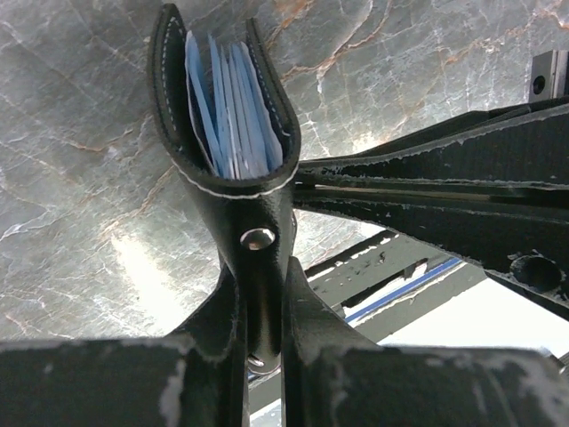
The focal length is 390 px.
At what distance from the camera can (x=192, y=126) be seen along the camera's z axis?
0.268 ft

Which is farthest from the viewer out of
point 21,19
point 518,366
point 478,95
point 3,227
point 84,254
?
point 478,95

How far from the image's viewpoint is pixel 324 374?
1.30 inches

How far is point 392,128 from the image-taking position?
18.3 centimetres

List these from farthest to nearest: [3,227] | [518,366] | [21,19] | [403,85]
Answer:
[403,85], [3,227], [21,19], [518,366]

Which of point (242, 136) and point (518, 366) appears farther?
point (242, 136)

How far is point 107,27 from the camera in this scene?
107 mm

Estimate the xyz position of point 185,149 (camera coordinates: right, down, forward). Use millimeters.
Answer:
(-20, -13, 75)

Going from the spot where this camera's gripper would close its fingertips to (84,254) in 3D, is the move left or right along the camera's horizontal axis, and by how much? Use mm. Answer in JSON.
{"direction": "left", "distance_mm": 72}

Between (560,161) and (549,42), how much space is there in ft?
0.54

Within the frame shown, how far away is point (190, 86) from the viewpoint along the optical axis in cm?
8.8

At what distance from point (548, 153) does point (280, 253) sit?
0.191ft

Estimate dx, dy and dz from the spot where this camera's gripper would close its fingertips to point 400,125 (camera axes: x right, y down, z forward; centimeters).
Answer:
(6.2, -6.1, 3.6)

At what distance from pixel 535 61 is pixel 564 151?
2.79 inches

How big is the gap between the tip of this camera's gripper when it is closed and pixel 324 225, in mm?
61

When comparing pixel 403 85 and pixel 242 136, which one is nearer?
pixel 242 136

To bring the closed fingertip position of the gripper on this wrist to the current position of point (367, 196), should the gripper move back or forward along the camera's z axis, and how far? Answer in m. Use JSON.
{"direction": "back", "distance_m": 0.041}

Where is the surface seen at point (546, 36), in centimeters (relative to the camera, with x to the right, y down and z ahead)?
(13.0, -8.9, 19.4)

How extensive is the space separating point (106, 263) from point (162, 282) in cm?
2.8

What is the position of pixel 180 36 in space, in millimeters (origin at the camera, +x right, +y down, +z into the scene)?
(-27, -46, 99)

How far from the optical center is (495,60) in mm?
188

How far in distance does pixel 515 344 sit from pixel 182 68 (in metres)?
0.58

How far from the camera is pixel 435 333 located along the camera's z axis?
358 mm

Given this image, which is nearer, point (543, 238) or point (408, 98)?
point (543, 238)

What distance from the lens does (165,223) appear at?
156 millimetres

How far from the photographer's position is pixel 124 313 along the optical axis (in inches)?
6.84
